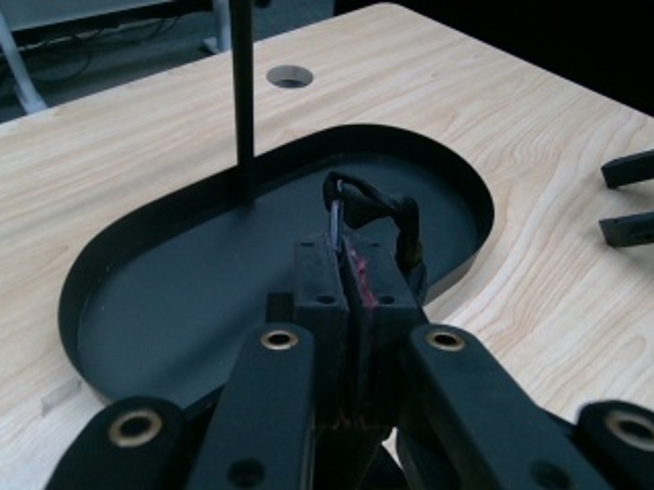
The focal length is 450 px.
The estimated depth of the spot at pixel (587, 121) from the camera is 46 cm.
The real-world distance between the spot at pixel (587, 121) and the tray at (168, 329) is approximately 44 cm.
The distance between the lens and the spot at pixel (563, 313) is 30 cm.
Depth-wise, of the tray at (168, 329) and the spot at pixel (344, 321), the nearer is the spot at pixel (344, 321).
